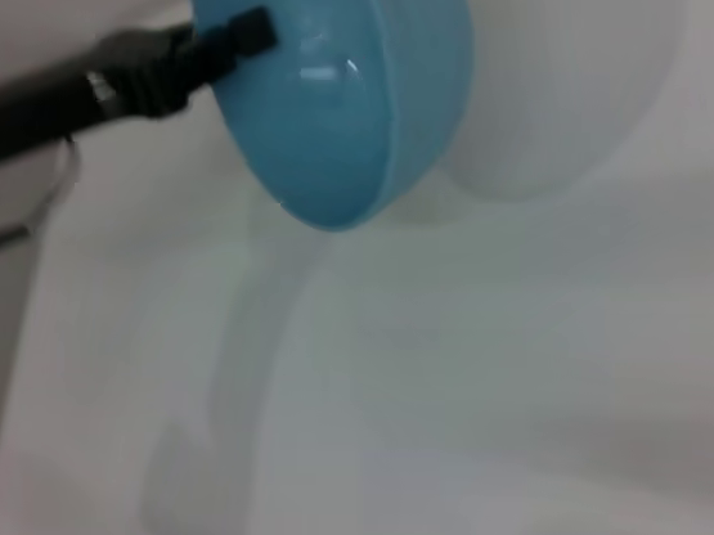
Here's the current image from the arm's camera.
How far from the camera would you say point <179, 262> is, in millimetres?
=> 592 mm.
From where the camera sits, does point <485, 410> lie nearer than point <207, 413>?
=> Yep.
how far is it point <179, 262> to point <520, 212>
(Unit: millimetres)
=> 303 mm.
Which is at a greater distance from the camera, point <561, 378> or point <261, 331>?
=> Point <261, 331>.
